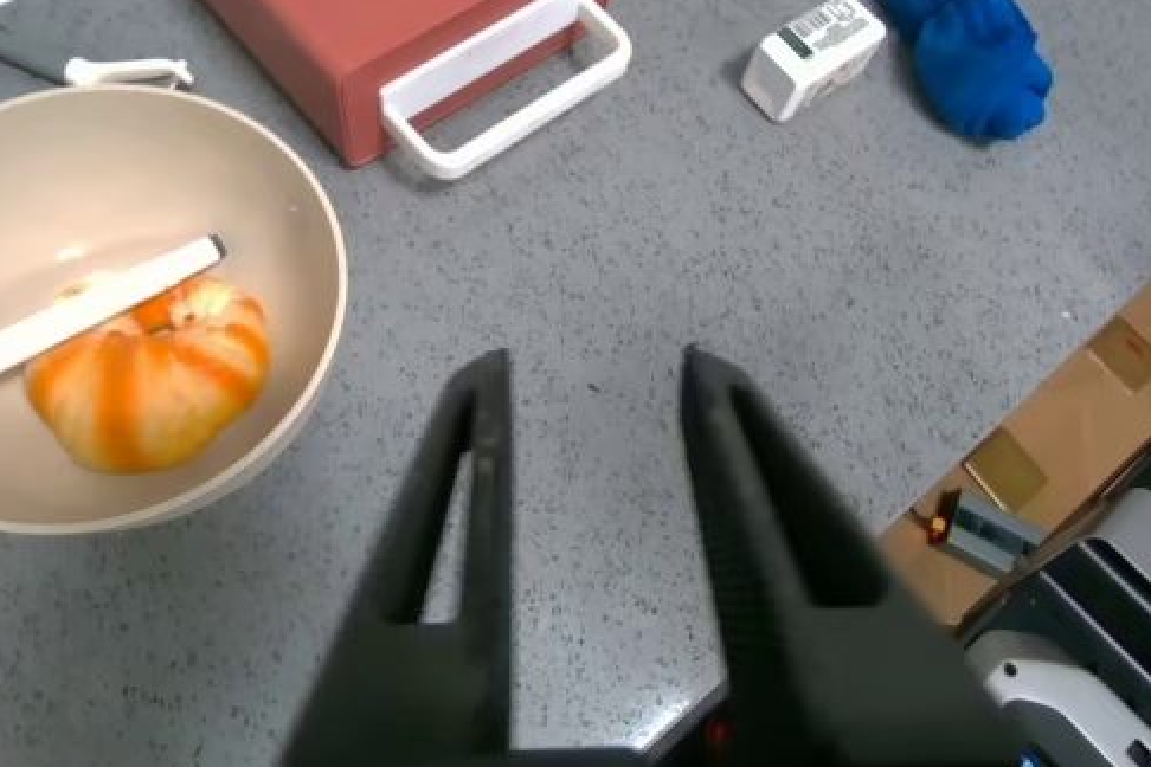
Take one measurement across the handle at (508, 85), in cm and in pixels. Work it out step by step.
Actual span ~ 6.0 cm
Edge pixels: (477, 33), (534, 129)
Span in pixels = sqrt((534 - 477)**2 + (129 - 33)**2) = 112 px
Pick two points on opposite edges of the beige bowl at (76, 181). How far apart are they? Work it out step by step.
Actual span ~ 19.1 cm
Edge pixels: (76, 91), (76, 531)
Span in pixels = 531 - 91 = 440 px
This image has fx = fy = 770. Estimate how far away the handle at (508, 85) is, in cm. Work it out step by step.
Depth = focal length * actual span / span in pixels = 770 * 6.0 / 112 = 41.2 cm
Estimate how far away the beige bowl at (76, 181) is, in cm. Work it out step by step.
Depth = focal length * actual span / span in pixels = 770 * 19.1 / 440 = 33.4 cm
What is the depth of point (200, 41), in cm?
46.1
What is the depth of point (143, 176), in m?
0.368
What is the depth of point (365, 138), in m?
0.419
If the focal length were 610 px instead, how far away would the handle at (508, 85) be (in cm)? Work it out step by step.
Depth = focal length * actual span / span in pixels = 610 * 6.0 / 112 = 32.7 cm
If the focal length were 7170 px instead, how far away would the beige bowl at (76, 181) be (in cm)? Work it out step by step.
Depth = focal length * actual span / span in pixels = 7170 * 19.1 / 440 = 311.2 cm
